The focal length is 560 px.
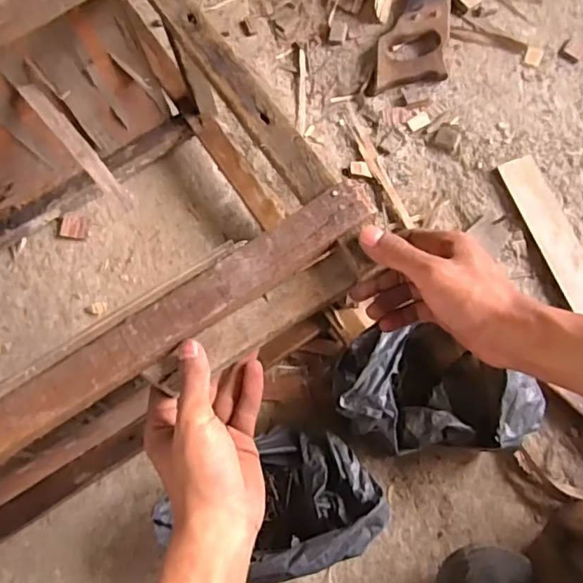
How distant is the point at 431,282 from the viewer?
365mm

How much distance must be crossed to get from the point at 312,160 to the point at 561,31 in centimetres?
55.6

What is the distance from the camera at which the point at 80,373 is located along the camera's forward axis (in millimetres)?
383

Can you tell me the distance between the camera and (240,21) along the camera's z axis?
79.8 cm

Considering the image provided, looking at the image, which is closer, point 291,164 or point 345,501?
point 291,164

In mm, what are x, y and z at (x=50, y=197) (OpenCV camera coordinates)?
(-284, -111, 692)

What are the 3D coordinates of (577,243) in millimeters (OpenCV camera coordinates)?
(357, -58, 685)

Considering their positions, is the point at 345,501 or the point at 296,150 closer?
the point at 296,150

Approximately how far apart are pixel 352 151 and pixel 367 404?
354mm

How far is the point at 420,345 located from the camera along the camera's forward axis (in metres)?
0.618

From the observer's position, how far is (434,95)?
2.475 feet

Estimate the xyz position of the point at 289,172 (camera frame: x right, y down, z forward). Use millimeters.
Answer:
(0, -87, 423)

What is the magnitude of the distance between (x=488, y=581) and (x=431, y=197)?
0.443 meters

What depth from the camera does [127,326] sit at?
1.284 feet

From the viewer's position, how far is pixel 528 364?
1.155 ft

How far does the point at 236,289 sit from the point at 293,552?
0.861 ft

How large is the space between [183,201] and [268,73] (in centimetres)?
21.4

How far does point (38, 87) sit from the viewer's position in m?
0.566

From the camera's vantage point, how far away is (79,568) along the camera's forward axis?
0.595 metres

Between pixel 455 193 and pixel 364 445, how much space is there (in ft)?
1.114
